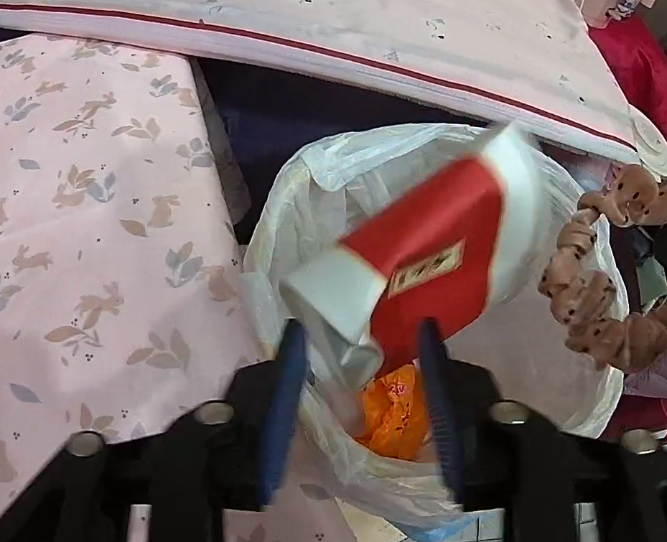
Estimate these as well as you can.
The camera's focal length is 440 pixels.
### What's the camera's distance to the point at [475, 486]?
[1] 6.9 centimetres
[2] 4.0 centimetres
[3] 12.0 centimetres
[1] 6.9 centimetres

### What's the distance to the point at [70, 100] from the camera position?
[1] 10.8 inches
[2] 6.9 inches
[1] 10.8 inches

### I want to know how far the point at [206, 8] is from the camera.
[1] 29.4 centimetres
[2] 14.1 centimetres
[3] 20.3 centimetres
[1] 29.4 centimetres

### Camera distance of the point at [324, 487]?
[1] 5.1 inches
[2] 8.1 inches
[2] 8.1 inches

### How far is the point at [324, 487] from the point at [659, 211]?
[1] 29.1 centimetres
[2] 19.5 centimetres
[2] 19.5 centimetres

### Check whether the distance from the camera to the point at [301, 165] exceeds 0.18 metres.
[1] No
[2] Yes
[2] Yes

